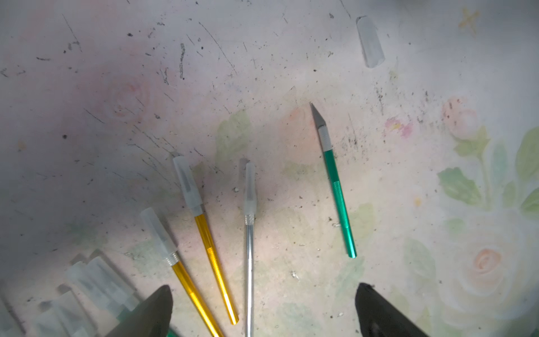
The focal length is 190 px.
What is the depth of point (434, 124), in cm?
17.8
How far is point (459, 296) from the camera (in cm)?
18.4
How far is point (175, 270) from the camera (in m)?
0.154
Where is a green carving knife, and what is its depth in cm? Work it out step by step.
Location: (319, 121)
Edge pixels: (317, 111), (354, 258)
Size in the image = √((354 − 317)² + (258 − 111)²) = 152 px
Actual size ≈ 12.6 cm
Distance = focal length × actual size ÷ size in the image = 190 × 12.6 ÷ 152 = 15.8 cm
